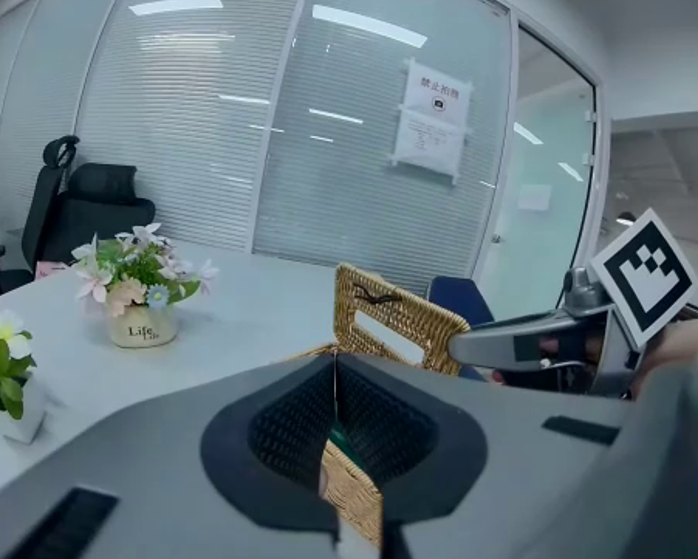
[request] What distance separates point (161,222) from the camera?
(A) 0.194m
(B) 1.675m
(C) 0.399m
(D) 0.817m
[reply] D
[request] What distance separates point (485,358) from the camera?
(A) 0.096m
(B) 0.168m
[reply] B
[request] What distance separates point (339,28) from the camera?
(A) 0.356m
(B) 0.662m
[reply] B
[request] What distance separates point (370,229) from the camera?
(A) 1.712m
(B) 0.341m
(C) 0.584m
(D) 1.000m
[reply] D
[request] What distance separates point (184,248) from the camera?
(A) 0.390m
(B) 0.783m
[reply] B
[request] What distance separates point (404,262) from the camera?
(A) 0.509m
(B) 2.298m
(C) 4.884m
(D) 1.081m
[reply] D
